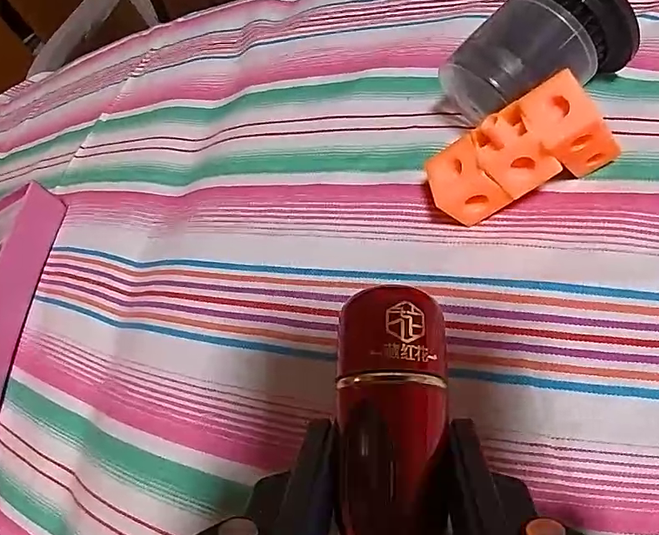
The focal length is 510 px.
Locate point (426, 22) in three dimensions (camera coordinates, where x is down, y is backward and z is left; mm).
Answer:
(-128, -239, -47)

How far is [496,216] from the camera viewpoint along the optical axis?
168mm

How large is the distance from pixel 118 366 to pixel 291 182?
0.356ft

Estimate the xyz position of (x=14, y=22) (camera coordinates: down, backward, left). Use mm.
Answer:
(-618, -999, 805)

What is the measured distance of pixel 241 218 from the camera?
0.703 ft

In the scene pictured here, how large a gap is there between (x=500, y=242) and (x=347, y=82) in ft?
0.390

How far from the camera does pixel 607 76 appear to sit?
18.0 cm

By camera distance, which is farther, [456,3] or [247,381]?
[456,3]

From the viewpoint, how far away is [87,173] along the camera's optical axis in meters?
0.301

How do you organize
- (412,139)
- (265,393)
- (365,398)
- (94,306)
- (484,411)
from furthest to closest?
1. (94,306)
2. (412,139)
3. (265,393)
4. (484,411)
5. (365,398)

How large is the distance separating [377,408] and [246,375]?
0.263 feet

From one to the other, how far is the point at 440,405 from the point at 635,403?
2.41 inches

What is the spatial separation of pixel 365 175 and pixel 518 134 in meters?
0.069

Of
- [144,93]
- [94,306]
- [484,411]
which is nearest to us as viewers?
[484,411]

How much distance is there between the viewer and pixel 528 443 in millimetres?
126

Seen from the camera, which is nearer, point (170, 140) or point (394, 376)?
point (394, 376)

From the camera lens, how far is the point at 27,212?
26.2 cm

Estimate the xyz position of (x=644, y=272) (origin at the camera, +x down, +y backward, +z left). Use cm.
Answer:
(0.0, -13.6, -9.6)

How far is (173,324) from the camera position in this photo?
0.654 feet

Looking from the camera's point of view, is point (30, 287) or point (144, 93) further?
point (144, 93)

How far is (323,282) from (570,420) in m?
0.095

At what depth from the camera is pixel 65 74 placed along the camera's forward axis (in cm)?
46.5

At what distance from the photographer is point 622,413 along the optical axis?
0.391 ft
